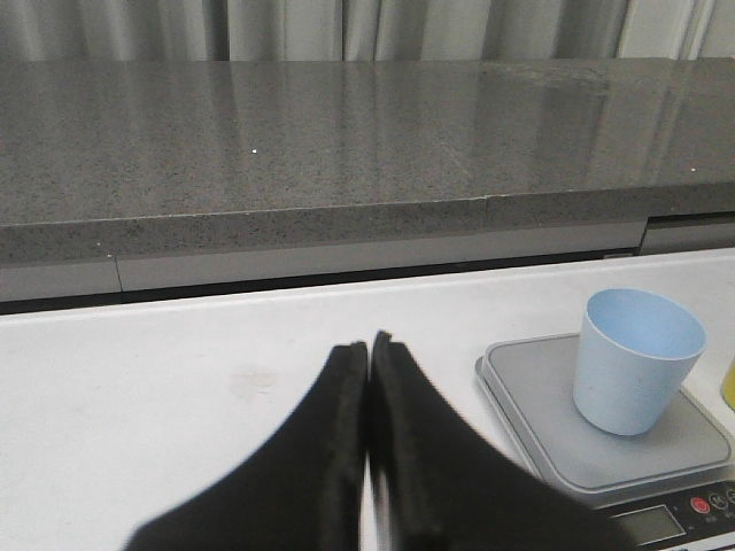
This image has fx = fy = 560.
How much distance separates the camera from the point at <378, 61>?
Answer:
About 110.1 centimeters
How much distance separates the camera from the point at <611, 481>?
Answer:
About 36.4 centimeters
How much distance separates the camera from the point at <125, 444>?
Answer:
About 42.0 centimeters
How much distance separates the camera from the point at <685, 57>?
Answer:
About 122.8 centimeters
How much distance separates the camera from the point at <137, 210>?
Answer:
About 52.8 centimeters
